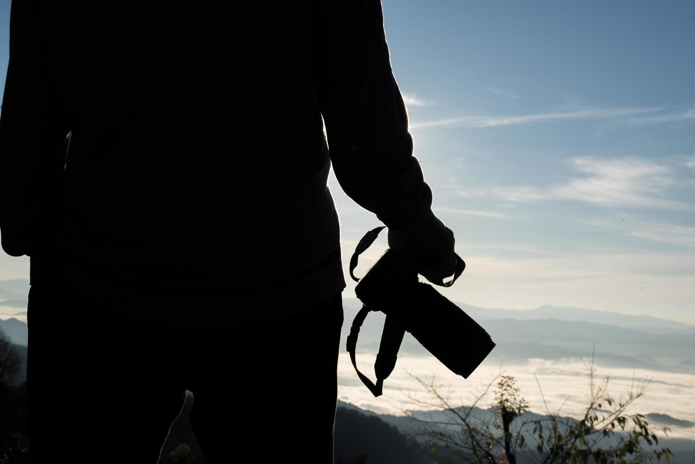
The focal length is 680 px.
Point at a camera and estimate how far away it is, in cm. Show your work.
Pixel: (413, 316)
Edge pixels: (351, 265), (476, 367)
Size in pixels = sqrt((476 - 351)**2 + (367 - 265)**2) = 161 px
True size ~ 20.0 cm
Depth = focal length * true size / size in pixels = 680 * 20.0 / 161 = 84.5 cm
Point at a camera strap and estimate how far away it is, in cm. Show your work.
Pixel: (390, 323)
Edge pixels: (373, 394), (384, 225)
Size in pixels = sqrt((384 - 373)**2 + (394 - 225)**2) = 169 px
True size ~ 21.0 cm
Depth = focal length * true size / size in pixels = 680 * 21.0 / 169 = 84.5 cm
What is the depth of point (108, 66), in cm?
68.4
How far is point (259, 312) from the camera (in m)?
0.69
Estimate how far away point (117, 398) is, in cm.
69.0
